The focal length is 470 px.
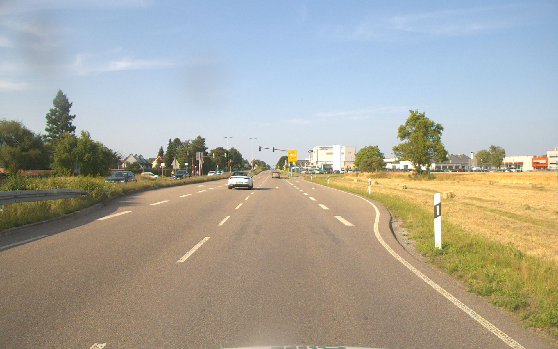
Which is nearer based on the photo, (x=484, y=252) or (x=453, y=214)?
(x=484, y=252)

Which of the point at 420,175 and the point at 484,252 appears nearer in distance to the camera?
the point at 484,252

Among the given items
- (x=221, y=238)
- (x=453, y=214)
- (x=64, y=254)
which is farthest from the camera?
(x=453, y=214)

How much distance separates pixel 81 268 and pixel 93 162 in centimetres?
7277

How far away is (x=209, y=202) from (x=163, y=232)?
10.3 meters

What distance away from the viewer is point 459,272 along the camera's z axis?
723 centimetres

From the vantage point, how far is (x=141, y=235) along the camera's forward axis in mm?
10859

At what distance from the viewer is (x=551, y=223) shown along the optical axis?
1570 centimetres

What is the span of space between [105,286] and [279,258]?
3.14 meters

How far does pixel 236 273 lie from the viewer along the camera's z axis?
7001mm

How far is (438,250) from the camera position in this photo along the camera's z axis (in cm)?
891

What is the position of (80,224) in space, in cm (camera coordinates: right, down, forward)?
(-544, 136, 1260)

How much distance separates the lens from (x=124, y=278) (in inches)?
258

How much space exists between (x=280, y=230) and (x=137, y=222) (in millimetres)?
4267

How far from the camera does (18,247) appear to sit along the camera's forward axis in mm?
8961

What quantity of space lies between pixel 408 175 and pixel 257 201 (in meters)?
46.5

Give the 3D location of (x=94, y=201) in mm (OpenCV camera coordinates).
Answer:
(-6892, 1047, 17052)

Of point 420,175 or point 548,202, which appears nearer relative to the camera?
point 548,202

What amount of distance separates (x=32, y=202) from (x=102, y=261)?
265 inches

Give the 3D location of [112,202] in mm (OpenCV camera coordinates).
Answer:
(-7711, 1321, 21148)

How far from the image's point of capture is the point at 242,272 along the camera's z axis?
23.4ft

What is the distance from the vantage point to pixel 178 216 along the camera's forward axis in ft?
49.8

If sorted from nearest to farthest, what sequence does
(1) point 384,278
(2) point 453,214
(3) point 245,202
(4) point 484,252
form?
(1) point 384,278
(4) point 484,252
(2) point 453,214
(3) point 245,202
